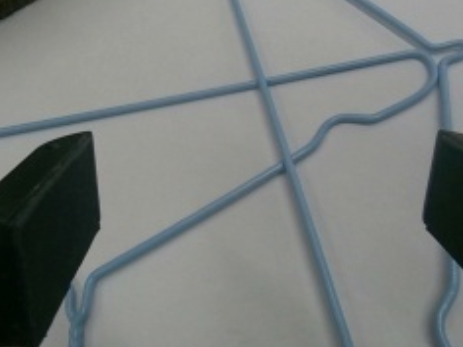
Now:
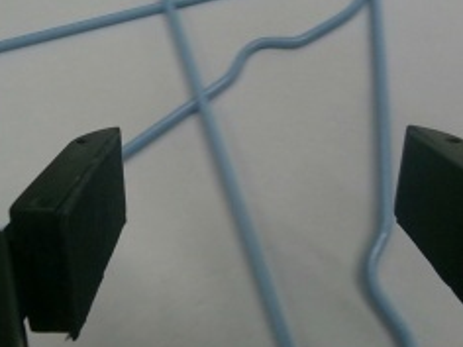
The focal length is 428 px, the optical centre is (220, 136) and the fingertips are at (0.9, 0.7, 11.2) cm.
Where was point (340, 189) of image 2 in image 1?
[410, 248]
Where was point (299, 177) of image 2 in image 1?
[373, 235]
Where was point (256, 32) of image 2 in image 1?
[336, 109]
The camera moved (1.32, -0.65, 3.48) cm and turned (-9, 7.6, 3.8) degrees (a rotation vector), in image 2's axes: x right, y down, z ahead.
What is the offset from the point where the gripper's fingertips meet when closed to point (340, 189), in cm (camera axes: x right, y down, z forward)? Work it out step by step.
Match in image 1: (410, 248)
Lens distortion: small
Without the rotation = (410, 248) rotated by (9, -7.6, -3.8) degrees = (346, 165)
Shift in y = 165 - 189 = -24 px
Pixels from centre = 165 - 136 = 29 px
Depth = (focal length * move down - pixels from centre * move ahead) / shift = (428 * (-0.65) - 29 * 3.48) / (-24) = (-278.2 - 100.92) / (-24) = -379.12 / (-24) = 15.8 cm
Right of the camera = (x - centre x) * depth / focal length = (340 - 220) * 15.8 / 428 = 4.4 cm
Down from the camera = (y - centre y) * depth / focal length = (189 - 136) * 15.8 / 428 = 2.0 cm
From the fingertips = (right, down, depth) - fingertips = (4.4, 2.0, 15.8) - (0.9, 0.7, 11.2) = (3.5, 1.3, 4.6) cm
Would closing now pinch that exact spot? no
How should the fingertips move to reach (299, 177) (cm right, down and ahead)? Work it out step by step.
Match in image 1: (373, 235)
Lens distortion: small
Without the rotation = (373, 235) rotated by (9, -7.6, -3.8) degrees = (313, 156)
Shift in y = 156 - 177 = -21 px
Pixels from centre = 156 - 136 = 20 px
Depth = (focal length * move down - pixels from centre * move ahead) / shift = (428 * (-0.65) - 20 * 3.48) / (-21) = (-278.2 - 69.6) / (-21) = -347.8 / (-21) = 16.6 cm
Right of the camera = (x - centre x) * depth / focal length = (299 - 220) * 16.6 / 428 = 3.1 cm
Down from the camera = (y - centre y) * depth / focal length = (177 - 136) * 16.6 / 428 = 1.6 cm
From the fingertips = (right, down, depth) - fingertips = (3.1, 1.6, 16.6) - (0.9, 0.7, 11.2) = (2.2, 0.9, 5.4) cm
Would closing now pinch that exact spot? no
